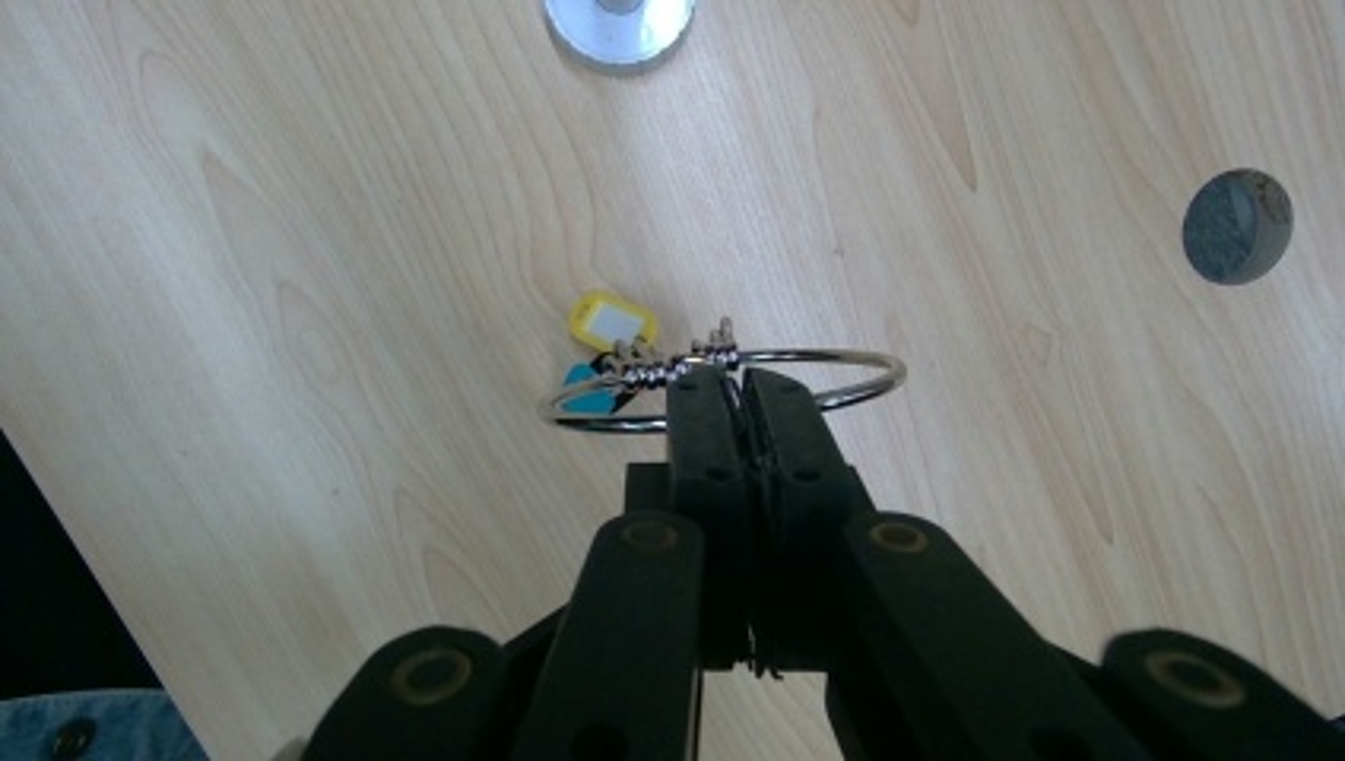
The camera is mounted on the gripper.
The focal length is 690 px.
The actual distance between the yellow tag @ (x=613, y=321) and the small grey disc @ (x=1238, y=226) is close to 28.3 cm.
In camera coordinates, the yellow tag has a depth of 29.0 cm.
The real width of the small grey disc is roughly 4.9 cm.
